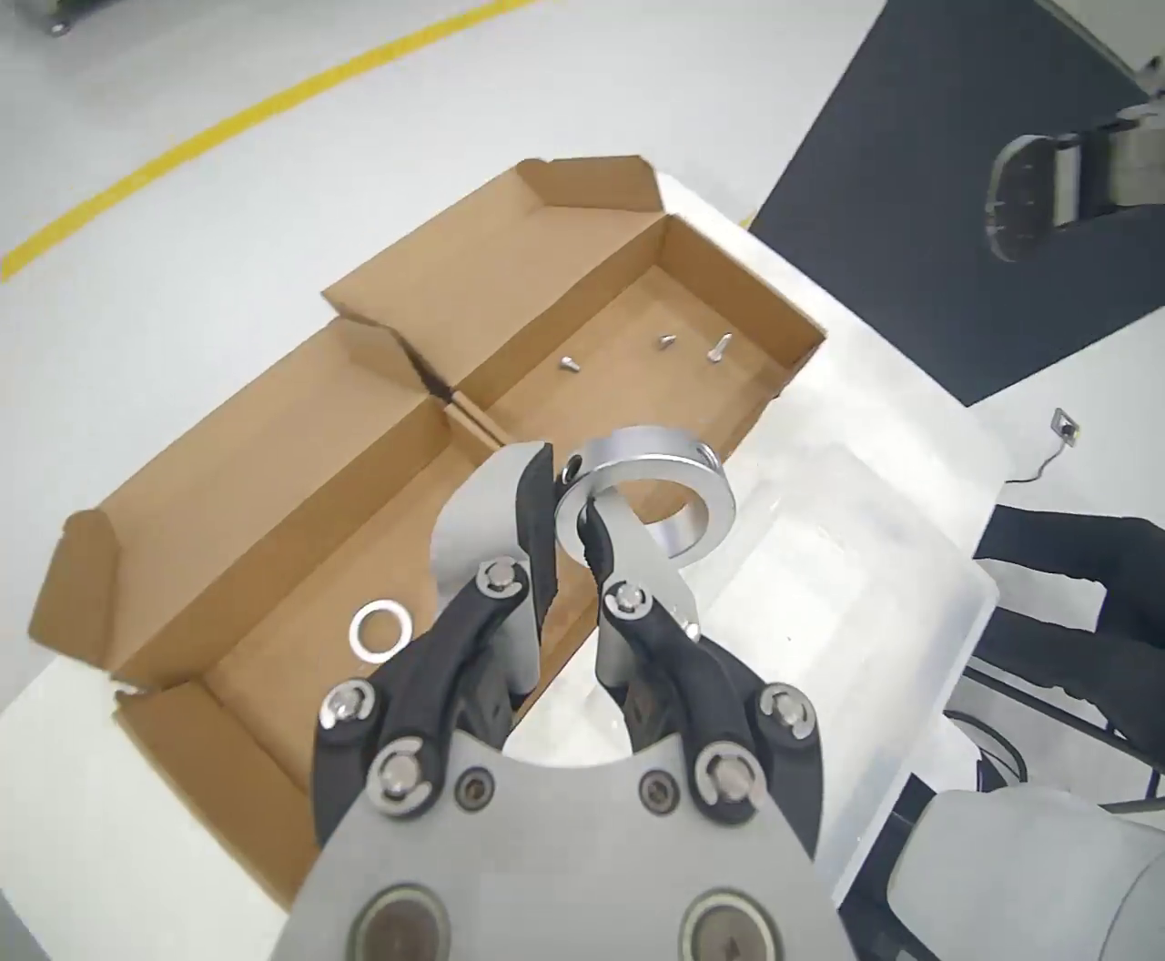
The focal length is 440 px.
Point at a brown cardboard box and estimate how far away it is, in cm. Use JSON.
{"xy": [216, 581], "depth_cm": 30.8}
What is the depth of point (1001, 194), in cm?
20.2
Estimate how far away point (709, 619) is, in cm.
40.3
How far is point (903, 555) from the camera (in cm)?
43.8
